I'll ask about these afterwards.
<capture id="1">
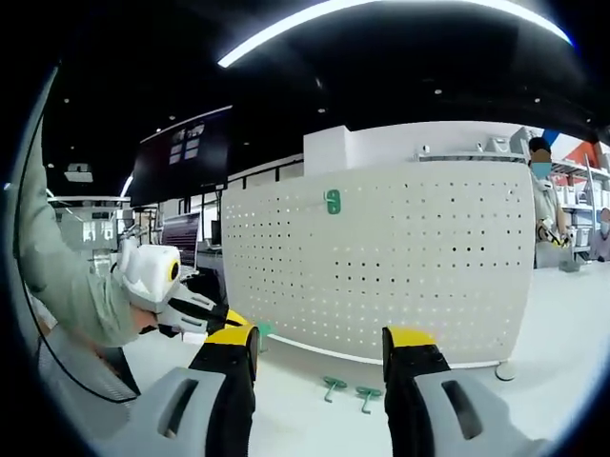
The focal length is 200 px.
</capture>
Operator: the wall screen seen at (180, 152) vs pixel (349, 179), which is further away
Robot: The wall screen seen at (180, 152).
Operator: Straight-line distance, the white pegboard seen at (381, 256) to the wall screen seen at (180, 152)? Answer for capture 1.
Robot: Approximately 824 mm.
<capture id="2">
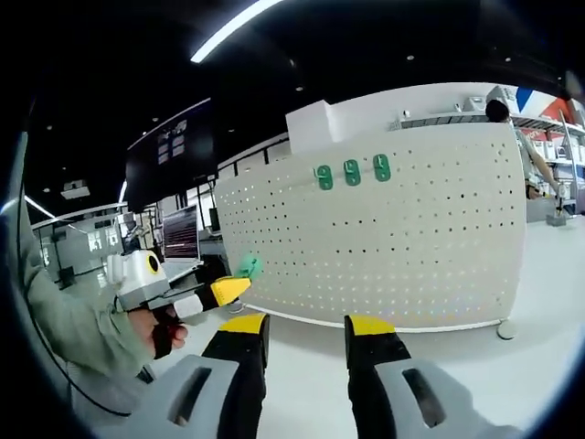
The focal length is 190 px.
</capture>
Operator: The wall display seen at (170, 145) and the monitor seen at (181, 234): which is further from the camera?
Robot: The monitor.
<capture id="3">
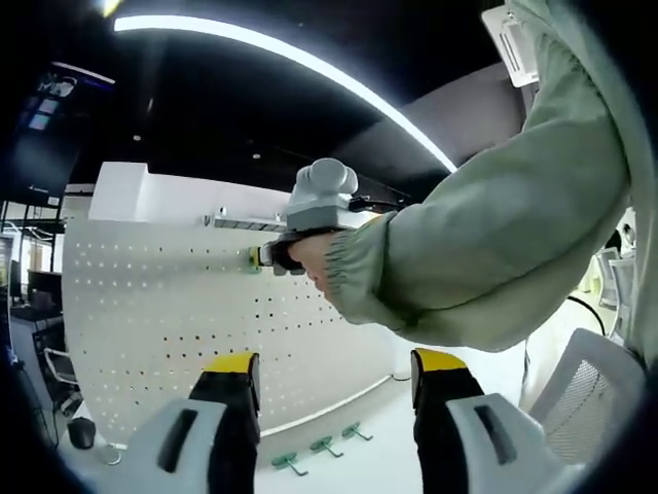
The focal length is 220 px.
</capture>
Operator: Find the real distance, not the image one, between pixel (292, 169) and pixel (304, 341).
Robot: Approximately 2936 mm.
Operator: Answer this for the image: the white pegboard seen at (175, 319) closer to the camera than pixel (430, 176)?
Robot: Yes.
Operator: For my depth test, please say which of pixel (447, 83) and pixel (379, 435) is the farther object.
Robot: Pixel (447, 83).
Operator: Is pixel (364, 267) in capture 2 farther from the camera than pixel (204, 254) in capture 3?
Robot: Yes.
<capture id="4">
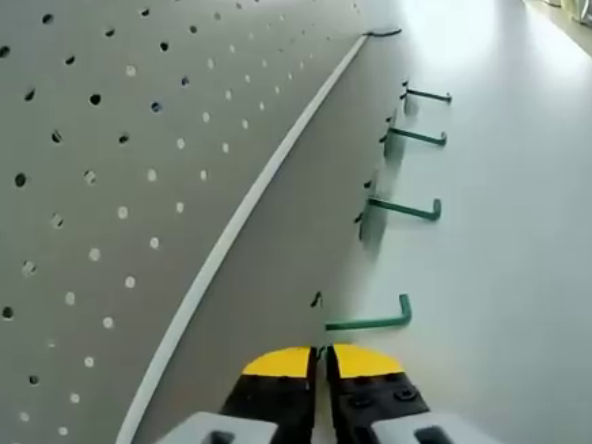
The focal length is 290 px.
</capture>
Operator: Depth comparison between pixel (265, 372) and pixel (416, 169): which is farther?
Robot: Pixel (416, 169).
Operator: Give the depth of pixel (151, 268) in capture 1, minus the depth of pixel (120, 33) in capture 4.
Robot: 58 mm.
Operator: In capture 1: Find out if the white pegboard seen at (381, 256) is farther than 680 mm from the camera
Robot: No.
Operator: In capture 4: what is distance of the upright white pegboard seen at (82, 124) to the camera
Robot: Approximately 99 mm.
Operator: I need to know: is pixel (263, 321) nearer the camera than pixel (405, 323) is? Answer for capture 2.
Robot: Yes.
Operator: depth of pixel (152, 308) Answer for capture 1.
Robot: Approximately 159 mm.
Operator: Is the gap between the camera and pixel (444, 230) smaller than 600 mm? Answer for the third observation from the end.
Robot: Yes.
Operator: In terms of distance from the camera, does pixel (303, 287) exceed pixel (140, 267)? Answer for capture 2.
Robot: Yes.
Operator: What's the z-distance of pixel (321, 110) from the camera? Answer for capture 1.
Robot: Approximately 2498 mm.
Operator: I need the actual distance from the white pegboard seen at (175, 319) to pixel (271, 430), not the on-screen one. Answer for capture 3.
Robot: Approximately 257 mm.
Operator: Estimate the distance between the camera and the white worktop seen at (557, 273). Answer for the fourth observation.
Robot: Approximately 94 mm.
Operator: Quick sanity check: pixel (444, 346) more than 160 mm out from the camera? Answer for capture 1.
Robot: Yes.
